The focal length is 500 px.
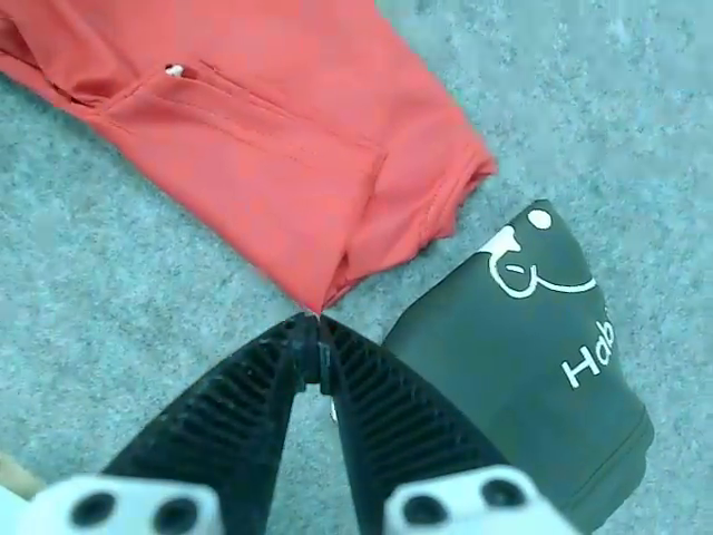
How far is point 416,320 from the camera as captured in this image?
0.834ft

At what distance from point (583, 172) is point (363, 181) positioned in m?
0.136

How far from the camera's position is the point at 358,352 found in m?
0.119

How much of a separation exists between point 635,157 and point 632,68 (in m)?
0.051

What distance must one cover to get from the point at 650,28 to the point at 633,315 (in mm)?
171

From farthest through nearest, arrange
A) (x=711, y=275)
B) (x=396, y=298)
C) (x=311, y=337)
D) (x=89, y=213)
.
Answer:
(x=711, y=275) > (x=396, y=298) > (x=89, y=213) > (x=311, y=337)

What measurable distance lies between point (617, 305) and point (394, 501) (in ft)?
0.971

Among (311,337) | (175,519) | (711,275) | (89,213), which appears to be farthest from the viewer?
(711,275)

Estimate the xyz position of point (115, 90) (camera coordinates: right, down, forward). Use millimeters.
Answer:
(-107, -78, 233)

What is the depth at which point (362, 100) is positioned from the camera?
0.256m

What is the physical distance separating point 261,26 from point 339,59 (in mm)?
40

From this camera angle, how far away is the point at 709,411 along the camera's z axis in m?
0.357

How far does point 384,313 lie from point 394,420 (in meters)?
0.193

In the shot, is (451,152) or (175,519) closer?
(175,519)

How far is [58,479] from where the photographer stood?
0.890 ft

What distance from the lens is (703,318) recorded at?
1.104ft

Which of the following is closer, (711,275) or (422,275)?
(422,275)

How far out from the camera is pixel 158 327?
0.867 feet

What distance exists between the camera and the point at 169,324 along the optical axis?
265 mm

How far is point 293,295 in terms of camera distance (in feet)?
0.861

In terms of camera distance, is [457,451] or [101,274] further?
[101,274]

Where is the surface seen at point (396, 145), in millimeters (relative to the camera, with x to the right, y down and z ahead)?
(24, -60, 261)

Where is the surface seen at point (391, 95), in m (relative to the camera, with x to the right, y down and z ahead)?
(0.021, -0.084, 0.258)
